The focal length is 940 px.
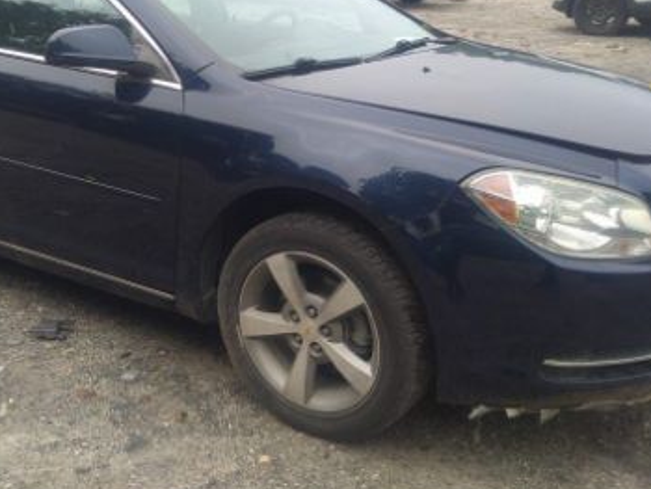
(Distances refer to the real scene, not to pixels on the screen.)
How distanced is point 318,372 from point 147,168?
944 mm

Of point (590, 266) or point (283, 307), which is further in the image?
point (283, 307)

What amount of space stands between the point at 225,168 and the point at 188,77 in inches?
15.0

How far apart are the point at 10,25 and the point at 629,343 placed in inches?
104

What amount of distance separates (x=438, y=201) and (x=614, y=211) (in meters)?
0.50

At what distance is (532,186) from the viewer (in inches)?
109

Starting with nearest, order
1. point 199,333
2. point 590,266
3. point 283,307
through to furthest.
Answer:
point 590,266 < point 283,307 < point 199,333

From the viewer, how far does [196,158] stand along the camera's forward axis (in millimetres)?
3201

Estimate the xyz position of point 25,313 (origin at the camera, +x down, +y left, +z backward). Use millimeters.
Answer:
(307, 1329, -4064)

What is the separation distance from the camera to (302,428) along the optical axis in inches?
127

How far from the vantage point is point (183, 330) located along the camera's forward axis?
3984mm

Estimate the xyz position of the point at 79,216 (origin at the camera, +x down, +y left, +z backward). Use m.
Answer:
(-0.11, 0.96, -3.57)

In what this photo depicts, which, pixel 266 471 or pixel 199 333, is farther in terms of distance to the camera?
pixel 199 333

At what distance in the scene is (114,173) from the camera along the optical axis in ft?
11.2

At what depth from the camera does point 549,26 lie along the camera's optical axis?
1389cm

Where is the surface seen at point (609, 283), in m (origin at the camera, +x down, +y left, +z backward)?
(0.11, -0.79, -2.73)

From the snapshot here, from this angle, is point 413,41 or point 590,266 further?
point 413,41

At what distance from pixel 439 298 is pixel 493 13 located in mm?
13472

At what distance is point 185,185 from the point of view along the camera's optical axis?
3.25 meters

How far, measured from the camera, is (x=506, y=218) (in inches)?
109

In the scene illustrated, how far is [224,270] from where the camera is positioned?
326 centimetres

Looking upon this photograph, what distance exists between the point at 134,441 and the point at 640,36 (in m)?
11.4

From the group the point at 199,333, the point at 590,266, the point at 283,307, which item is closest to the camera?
the point at 590,266
